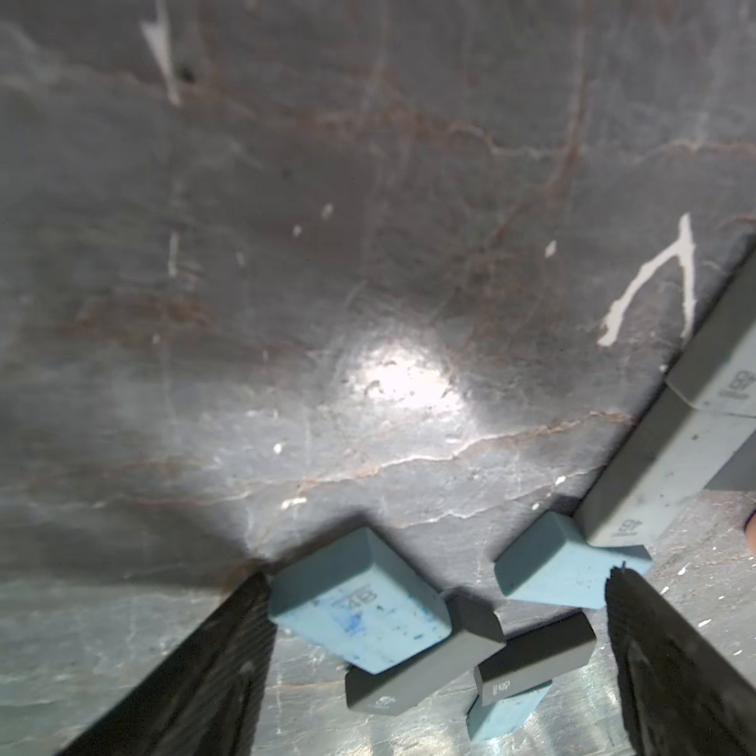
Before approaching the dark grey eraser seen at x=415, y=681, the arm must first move 0.3 in to the left and 1.9 in down.
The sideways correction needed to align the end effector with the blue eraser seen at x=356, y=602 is 0.7 in to the left.
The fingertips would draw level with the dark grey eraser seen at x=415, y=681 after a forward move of 0.4 in.
